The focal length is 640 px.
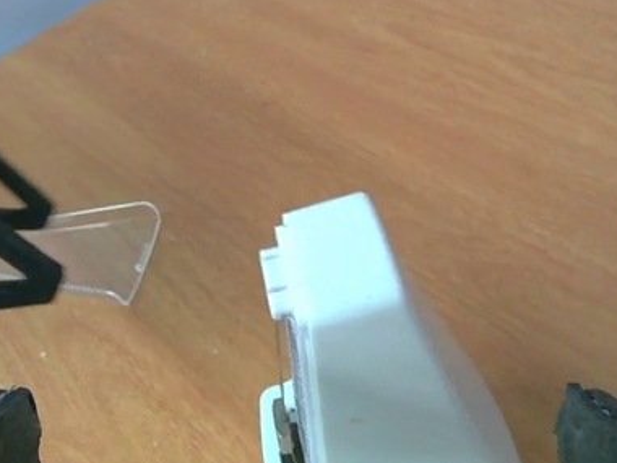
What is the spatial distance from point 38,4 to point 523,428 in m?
0.686

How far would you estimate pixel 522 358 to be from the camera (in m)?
0.345

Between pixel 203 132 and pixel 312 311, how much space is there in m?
0.384

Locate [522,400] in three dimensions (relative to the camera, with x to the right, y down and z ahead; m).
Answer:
(0.108, 0.085, 0.330)

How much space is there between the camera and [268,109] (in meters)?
0.515

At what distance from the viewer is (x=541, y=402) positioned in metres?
0.328

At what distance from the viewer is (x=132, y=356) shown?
0.390 m

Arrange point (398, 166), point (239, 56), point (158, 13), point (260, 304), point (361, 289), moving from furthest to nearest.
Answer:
point (158, 13)
point (239, 56)
point (398, 166)
point (260, 304)
point (361, 289)

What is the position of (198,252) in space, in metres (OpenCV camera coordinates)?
(-0.074, 0.014, 0.432)

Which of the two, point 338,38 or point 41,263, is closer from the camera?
point 41,263

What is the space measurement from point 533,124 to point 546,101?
26mm

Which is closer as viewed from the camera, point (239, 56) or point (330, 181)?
point (330, 181)

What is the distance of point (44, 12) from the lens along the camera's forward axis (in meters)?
0.733

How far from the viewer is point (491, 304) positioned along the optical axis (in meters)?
0.367

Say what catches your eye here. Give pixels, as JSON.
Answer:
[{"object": "clear cover", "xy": [94, 247]}]

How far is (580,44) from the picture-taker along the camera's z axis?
1.623ft

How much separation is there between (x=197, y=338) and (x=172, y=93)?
25.4 cm

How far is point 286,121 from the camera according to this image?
0.502 metres
